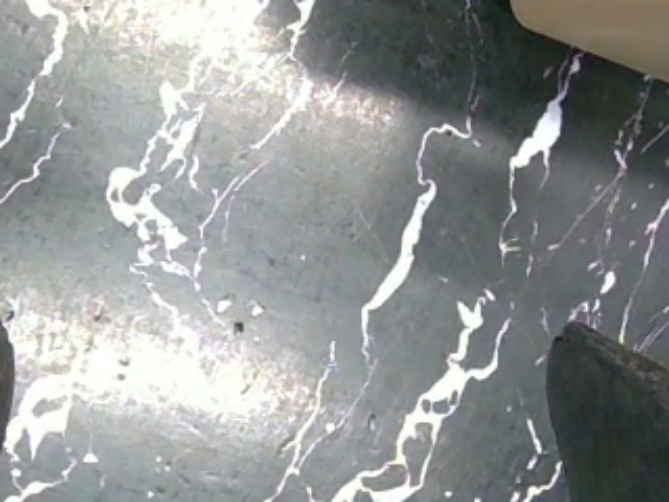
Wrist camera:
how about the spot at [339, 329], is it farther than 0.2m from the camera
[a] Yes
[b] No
[a] Yes

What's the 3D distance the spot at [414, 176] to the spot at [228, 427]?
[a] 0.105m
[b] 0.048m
[a] 0.105m

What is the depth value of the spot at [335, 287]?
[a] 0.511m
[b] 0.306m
[b] 0.306m

